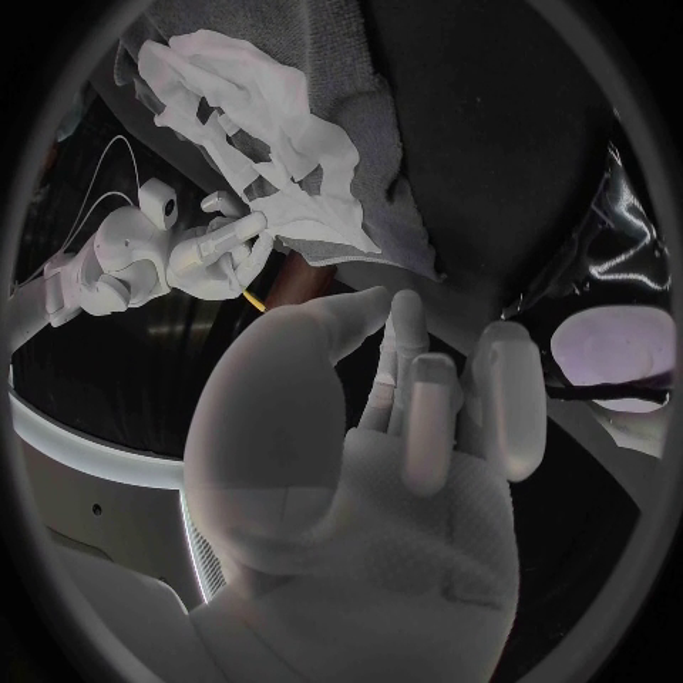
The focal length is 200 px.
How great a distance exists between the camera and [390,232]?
0.406 feet

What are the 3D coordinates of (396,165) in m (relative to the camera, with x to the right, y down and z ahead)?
(0.024, -0.065, 0.073)

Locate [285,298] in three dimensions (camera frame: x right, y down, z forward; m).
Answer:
(-0.093, -0.058, 0.297)

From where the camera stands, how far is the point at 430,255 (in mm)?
115

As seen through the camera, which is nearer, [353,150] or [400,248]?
[353,150]

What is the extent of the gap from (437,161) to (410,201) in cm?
2.9

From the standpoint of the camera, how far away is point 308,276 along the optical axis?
0.30 metres

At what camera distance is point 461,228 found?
83 millimetres

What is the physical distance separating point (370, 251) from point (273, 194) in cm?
10.1

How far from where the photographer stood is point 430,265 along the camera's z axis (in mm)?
124

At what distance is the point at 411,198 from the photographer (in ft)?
0.29

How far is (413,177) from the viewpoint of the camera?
0.08 meters

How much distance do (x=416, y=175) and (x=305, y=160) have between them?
2.67 inches

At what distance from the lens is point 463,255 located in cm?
9.8

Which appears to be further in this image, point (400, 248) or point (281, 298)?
point (281, 298)

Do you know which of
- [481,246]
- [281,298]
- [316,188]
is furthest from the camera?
[281,298]

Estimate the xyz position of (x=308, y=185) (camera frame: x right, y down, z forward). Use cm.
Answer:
(-2.6, -9.2, 12.2)

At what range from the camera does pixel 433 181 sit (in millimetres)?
71

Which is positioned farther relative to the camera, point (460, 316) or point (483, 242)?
point (460, 316)

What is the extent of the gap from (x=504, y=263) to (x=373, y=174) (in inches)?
3.14

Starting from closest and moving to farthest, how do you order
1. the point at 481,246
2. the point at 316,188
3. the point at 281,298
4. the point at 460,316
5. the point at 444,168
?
the point at 444,168 < the point at 481,246 < the point at 316,188 < the point at 460,316 < the point at 281,298

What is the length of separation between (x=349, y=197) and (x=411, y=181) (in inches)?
1.79

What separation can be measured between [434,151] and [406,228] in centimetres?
5.3
